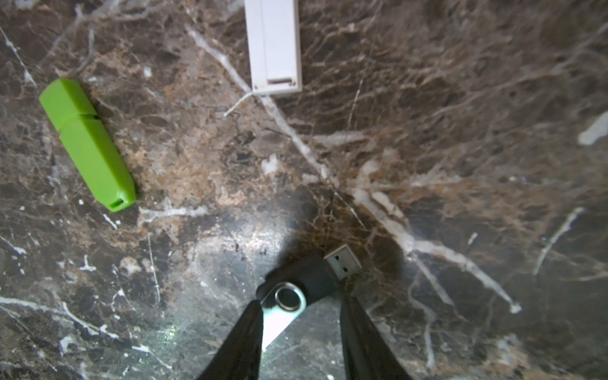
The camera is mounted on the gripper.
Which of the bare plug seen at <342, 261> or the capped green usb stick seen at <88, 144> would come nearer the other if slid leftward in the camera's view?
1: the bare plug
2: the capped green usb stick
Answer: 1
In top-left-origin pixel coordinates, would checking whether the y of the capped green usb stick seen at <88, 144> exceeds the y of the white usb stick seen at <275, 45> return true?
1: yes
2: no
Answer: 1
Hit the capped green usb stick seen at <88, 144> sideways toward the farthest side edge of the frame. Which way is that, right or left?
1: right
2: left
Answer: 1
